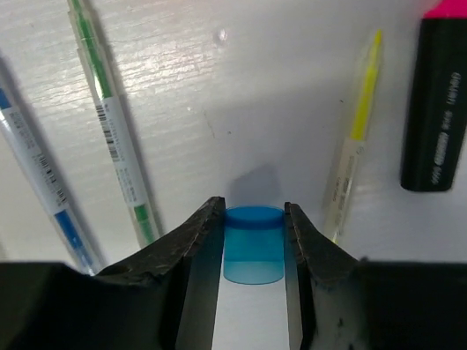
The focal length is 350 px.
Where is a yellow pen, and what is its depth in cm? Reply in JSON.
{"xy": [352, 145], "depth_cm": 15.7}
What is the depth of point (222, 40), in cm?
14.2
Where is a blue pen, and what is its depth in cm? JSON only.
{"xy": [40, 171], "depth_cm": 15.2}
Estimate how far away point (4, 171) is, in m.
0.155
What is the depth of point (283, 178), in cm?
16.1
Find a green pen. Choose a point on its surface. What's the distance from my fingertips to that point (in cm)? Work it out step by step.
Where the fingertips would meet: at (253, 208), depth ≈ 14.9 cm
Green pen: at (90, 49), depth ≈ 13.9 cm
Ahead = object depth − fingertip depth = 13.9 − 14.9 = -1.0 cm
Right of the fingertips ≈ -6.6 cm
Down from the fingertips ≈ -6.5 cm
Total distance = √(ahead² + right² + down²) = √((-1.0)² + (-6.6)² + (-6.5)²) = 9.3 cm
